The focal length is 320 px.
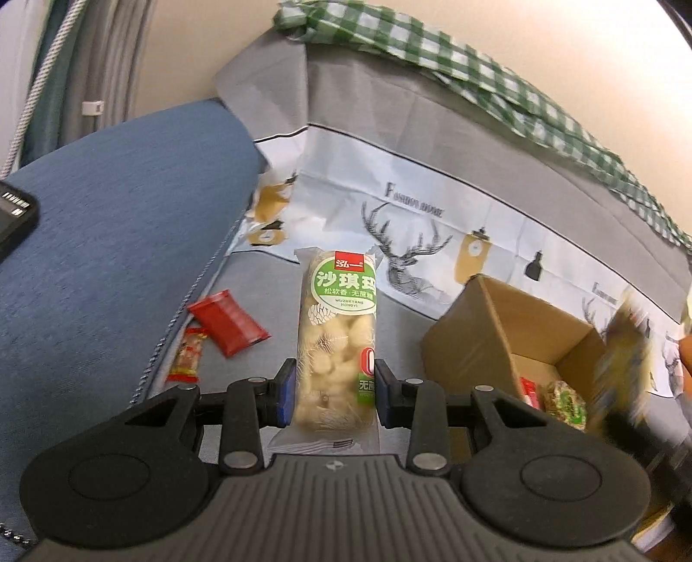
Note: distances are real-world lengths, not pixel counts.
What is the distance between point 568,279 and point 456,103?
48.0 cm

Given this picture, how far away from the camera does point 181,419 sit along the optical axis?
7.2 centimetres

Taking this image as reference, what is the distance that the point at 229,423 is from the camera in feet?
0.240

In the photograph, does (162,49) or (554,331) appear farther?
(162,49)

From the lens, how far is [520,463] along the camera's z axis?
54mm

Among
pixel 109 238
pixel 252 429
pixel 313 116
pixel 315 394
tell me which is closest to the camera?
pixel 252 429

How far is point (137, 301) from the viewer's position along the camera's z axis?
0.184 meters

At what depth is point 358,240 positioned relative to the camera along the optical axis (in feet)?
1.853

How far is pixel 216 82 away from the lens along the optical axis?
434 millimetres

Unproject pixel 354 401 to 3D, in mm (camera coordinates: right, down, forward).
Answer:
(7, 45, 127)

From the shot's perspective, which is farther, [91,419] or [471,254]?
[471,254]

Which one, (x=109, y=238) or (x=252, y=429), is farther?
(x=109, y=238)

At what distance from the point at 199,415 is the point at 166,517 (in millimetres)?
45

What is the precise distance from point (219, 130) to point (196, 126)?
1.48 inches

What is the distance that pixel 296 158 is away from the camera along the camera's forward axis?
0.452 m

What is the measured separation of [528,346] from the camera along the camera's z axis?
1.451ft

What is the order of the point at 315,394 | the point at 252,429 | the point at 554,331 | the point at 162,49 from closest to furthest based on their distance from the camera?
the point at 252,429 < the point at 315,394 < the point at 554,331 < the point at 162,49

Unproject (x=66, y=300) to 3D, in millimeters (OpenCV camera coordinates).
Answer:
(-142, 4, 124)

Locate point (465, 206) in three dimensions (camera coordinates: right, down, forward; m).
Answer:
(0.245, -0.164, 0.571)

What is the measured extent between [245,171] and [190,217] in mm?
160

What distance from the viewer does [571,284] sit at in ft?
2.076

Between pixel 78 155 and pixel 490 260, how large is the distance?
0.670 metres

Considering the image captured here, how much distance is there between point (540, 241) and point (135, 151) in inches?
28.52
